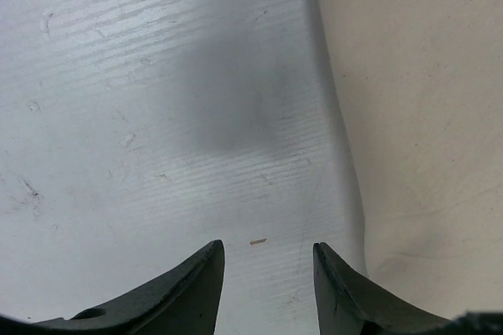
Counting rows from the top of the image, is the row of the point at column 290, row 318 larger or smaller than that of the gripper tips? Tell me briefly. The row number is larger for the point at column 290, row 318.
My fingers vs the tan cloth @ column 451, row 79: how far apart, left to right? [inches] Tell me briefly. Best guess: 3.6 in right.
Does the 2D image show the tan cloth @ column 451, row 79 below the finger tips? No.
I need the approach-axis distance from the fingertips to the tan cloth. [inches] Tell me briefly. Roughly 3.2 in.
